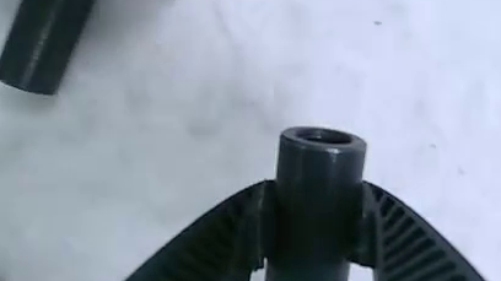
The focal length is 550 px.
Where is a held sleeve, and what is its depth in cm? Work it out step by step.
Pixel: (319, 236)
Opposite edges: (276, 212), (360, 223)
Apparent span = √((360 − 276)² + (223 − 212)²) = 85 px
Physical span ≈ 1.9 cm
Depth = focal length × physical span / apparent span = 550 × 1.9 / 85 = 12.3 cm
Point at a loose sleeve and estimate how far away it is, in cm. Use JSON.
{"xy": [43, 31], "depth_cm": 15.4}
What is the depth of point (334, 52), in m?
0.160
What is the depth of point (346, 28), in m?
0.159
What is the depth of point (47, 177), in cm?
16.8
